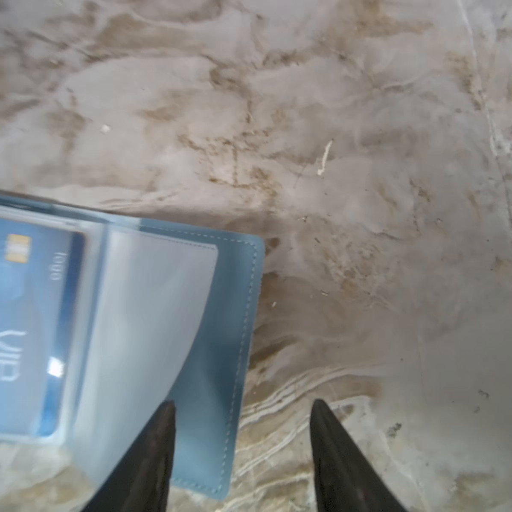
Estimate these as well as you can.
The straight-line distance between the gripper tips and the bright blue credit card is eleven centimetres.
